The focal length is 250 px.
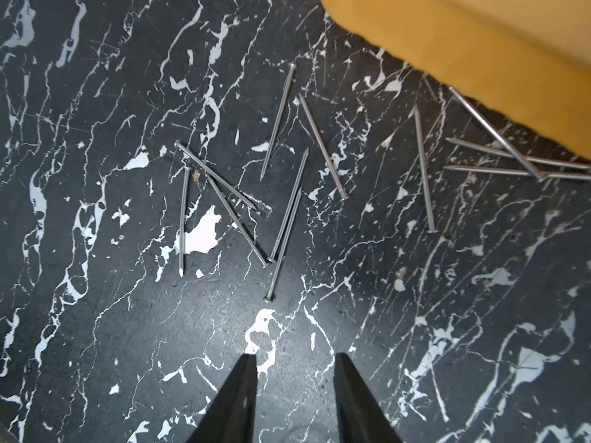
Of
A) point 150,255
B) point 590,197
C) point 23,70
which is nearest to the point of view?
point 590,197

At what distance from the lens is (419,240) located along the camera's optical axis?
15.4 cm

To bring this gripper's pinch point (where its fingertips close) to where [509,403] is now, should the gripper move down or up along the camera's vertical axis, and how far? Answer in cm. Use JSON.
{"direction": "down", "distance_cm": 4.6}

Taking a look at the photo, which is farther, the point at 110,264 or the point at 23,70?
the point at 23,70

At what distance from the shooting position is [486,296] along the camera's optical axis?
5.77 inches

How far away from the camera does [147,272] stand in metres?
0.187

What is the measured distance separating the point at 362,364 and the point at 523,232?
0.120 metres

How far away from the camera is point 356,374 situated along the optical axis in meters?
0.080

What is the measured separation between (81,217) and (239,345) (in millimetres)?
160

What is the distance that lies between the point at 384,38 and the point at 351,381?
0.536ft

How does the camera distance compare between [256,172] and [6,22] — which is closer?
[256,172]

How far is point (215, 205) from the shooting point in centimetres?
18.0

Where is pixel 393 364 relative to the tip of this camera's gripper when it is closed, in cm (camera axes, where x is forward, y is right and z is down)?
(5.9, 6.1, 3.2)

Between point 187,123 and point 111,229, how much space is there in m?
0.098

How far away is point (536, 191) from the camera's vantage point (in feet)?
0.473

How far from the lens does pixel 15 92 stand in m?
0.217

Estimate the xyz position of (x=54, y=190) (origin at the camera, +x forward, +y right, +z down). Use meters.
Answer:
(0.206, -0.201, -0.024)

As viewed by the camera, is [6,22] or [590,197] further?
[6,22]

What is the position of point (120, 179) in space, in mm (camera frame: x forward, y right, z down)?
(195, -137, -31)

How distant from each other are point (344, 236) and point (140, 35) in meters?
0.215

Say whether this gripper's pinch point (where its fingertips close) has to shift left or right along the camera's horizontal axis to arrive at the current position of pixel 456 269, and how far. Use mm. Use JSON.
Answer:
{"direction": "right", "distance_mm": 97}

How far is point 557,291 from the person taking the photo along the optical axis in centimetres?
14.1

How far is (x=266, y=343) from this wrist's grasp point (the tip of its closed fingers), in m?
0.081

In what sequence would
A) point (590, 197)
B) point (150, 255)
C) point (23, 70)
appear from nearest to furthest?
point (590, 197), point (150, 255), point (23, 70)

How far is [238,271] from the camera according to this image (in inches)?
6.87

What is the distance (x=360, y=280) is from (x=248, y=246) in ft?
0.258

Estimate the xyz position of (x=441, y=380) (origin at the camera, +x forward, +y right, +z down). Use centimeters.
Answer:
(14.9, 8.8, 9.0)
